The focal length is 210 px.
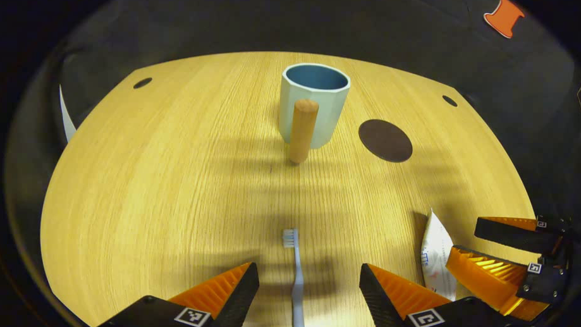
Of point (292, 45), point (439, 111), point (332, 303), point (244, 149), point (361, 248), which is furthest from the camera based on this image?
point (292, 45)

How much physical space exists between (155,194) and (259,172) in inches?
5.48

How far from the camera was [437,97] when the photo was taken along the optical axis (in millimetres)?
431

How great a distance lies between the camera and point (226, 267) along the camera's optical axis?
0.166 metres

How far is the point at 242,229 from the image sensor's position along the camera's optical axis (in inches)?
7.65

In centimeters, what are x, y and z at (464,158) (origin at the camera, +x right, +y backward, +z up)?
(33.7, -28.7, 2.3)

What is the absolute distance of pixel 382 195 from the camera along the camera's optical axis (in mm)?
227

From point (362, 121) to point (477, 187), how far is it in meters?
0.257

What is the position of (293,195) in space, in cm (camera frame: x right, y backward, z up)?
(0.3, -22.1, -4.0)

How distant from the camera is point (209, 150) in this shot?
0.256 m

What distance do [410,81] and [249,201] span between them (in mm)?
560

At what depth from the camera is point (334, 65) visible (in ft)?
1.488

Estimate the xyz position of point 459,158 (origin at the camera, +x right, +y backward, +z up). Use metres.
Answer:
(0.317, -0.284, 0.021)

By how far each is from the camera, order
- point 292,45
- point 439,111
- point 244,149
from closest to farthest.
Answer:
point 244,149 < point 439,111 < point 292,45

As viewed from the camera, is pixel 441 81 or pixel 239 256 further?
pixel 441 81

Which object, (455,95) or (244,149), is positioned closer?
(244,149)

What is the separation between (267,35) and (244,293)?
1.943 feet

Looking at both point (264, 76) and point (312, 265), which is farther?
point (264, 76)

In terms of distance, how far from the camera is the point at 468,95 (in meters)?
0.472

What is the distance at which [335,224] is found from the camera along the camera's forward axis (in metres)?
0.202

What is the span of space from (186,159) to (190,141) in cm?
3.5

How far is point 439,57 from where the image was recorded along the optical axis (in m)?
0.410

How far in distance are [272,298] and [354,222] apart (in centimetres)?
12.7
